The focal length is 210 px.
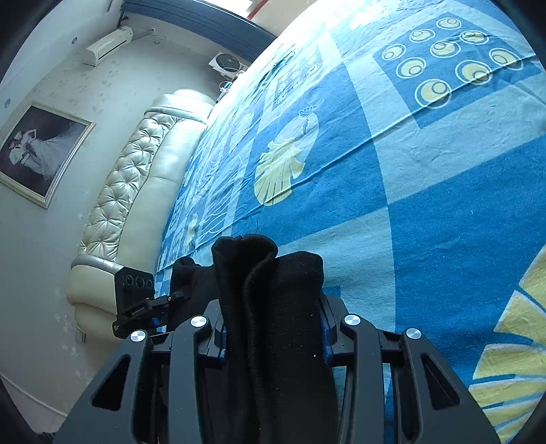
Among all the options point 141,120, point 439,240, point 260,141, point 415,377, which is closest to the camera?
point 415,377

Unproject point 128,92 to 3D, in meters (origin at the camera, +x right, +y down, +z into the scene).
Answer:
(-1.496, -1.358, 1.360)

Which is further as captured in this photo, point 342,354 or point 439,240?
point 439,240

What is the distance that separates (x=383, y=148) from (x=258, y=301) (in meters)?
0.14

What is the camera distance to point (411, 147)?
0.383 ft

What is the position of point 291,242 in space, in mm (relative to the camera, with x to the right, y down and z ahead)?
(13, 13, 191)

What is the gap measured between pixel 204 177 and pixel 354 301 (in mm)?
692

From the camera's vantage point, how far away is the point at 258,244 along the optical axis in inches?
4.50

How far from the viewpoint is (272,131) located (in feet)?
1.07

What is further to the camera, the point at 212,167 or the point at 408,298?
the point at 212,167

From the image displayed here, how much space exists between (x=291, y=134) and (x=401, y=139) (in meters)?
0.17

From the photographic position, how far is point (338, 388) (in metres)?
0.10

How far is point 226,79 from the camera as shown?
208.3 centimetres

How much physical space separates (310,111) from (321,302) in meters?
0.24

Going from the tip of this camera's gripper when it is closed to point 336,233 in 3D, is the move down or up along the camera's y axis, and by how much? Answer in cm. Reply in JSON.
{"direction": "up", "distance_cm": 3.2}

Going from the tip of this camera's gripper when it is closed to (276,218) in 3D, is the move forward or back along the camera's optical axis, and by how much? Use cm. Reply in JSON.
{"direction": "forward", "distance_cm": 9.6}

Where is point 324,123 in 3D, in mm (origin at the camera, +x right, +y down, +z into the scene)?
(53, -118, 211)

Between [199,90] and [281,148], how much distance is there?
2.31m

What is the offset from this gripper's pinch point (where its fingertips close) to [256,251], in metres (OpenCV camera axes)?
(-0.012, -0.023, -0.016)

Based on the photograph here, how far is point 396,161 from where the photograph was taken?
126 millimetres

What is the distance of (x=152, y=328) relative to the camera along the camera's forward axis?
276 millimetres

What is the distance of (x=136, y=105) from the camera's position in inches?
55.38

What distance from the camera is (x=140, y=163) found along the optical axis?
3.817ft

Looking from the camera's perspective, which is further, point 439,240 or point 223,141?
point 223,141

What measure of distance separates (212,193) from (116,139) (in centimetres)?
156.3

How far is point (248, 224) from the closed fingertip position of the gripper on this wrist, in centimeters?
15.9

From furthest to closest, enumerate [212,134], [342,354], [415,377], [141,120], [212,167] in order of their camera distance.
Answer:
[141,120] → [212,134] → [212,167] → [342,354] → [415,377]
